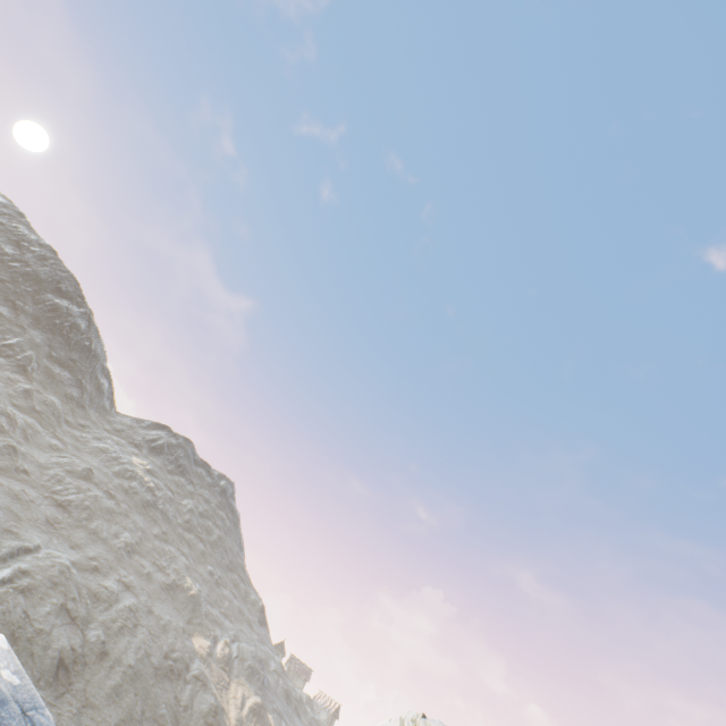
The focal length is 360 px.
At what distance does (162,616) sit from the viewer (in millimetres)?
43062

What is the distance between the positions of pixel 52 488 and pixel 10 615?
25.3 meters

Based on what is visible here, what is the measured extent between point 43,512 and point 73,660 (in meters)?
19.2

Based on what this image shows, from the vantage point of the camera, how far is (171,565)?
57.4 metres

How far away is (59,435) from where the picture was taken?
5847 centimetres

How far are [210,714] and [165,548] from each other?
98.9 feet

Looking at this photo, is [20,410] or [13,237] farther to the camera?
[13,237]

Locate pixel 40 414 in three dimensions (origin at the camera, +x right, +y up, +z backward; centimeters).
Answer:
(-5040, -806, -5669)

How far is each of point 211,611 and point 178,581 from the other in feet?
25.6

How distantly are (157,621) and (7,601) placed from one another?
71.0ft

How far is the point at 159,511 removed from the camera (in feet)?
225

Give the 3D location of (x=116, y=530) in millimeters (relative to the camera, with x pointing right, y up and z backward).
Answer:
(-33092, -22442, -48688)

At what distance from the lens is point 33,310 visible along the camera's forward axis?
69438 mm

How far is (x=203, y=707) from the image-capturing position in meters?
36.2

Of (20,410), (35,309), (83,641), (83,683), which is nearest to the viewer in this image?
(83,683)

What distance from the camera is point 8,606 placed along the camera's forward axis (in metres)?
23.9

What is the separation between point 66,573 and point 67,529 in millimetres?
10636

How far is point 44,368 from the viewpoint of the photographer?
66188 mm

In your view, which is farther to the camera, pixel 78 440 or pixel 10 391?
pixel 78 440

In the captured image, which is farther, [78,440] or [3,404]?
[78,440]

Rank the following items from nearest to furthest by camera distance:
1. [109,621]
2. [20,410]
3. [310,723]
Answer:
[109,621] → [20,410] → [310,723]

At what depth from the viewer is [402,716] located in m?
8.66

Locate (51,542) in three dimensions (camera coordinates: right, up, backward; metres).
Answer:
(-30.59, -17.66, -35.66)
